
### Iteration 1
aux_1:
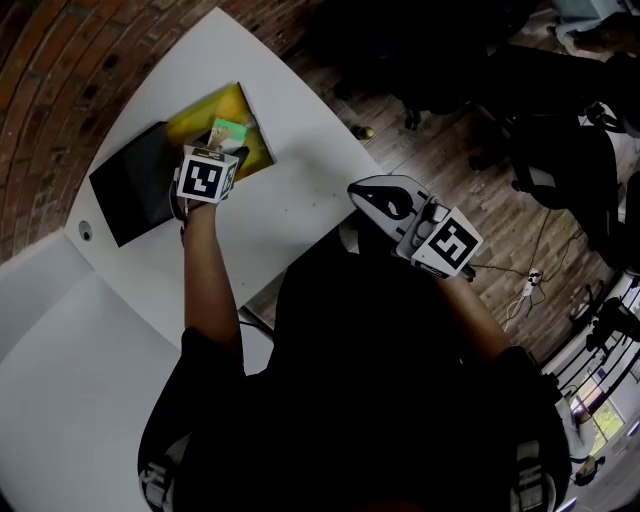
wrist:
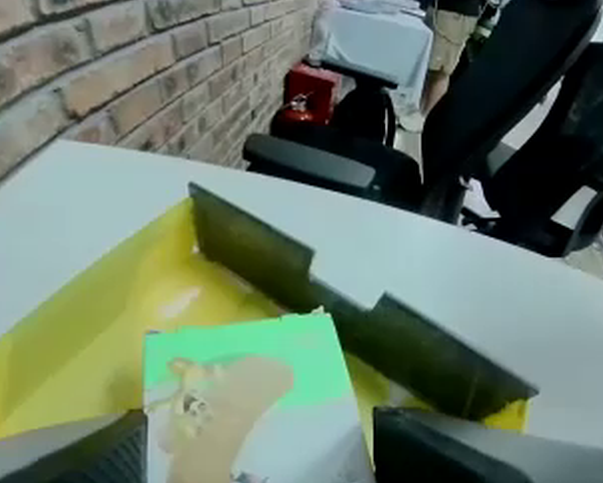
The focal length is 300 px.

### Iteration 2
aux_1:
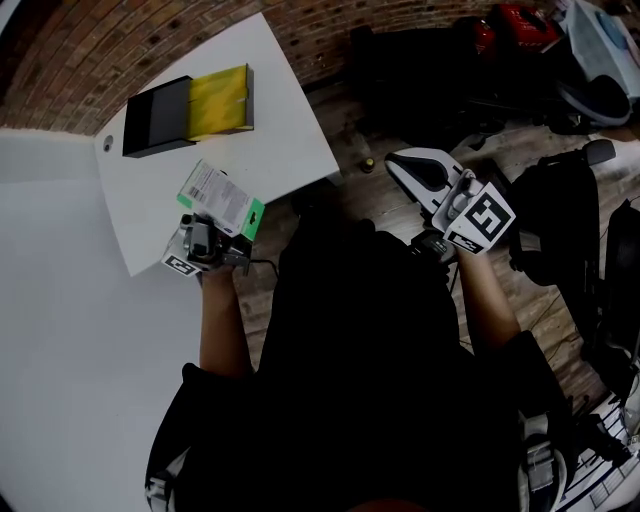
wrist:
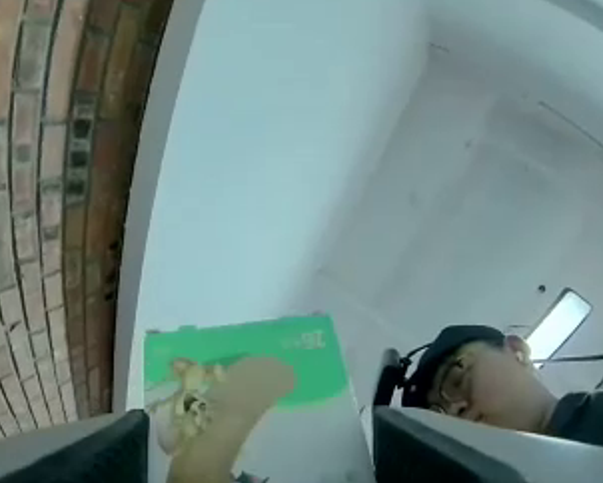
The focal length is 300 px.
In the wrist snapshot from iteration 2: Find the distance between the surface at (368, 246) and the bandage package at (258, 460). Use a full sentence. The Euclidean distance from the surface at (368, 246) to the bandage package at (258, 460) measures 2203 millimeters.
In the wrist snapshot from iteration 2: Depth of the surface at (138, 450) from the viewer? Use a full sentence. The surface at (138, 450) sits 64 millimeters from the camera.
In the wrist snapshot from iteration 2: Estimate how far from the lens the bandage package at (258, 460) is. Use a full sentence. The bandage package at (258, 460) is at a depth of 74 millimeters.
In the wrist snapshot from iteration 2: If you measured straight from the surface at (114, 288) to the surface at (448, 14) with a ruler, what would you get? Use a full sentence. The surface at (114, 288) and the surface at (448, 14) sit about 1790 millimeters from each other.
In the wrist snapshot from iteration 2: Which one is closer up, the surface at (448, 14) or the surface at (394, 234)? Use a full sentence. From the camera's viewpoint, the closer of the surface at (448, 14) and the surface at (394, 234) is the surface at (448, 14).
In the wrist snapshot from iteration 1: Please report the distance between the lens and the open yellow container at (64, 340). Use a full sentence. The estimated depth of the open yellow container at (64, 340) from the camera is 119 millimeters.
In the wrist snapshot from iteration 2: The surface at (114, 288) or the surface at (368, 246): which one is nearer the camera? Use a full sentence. Of the surface at (114, 288) and the surface at (368, 246), nearest the camera position is the surface at (114, 288).
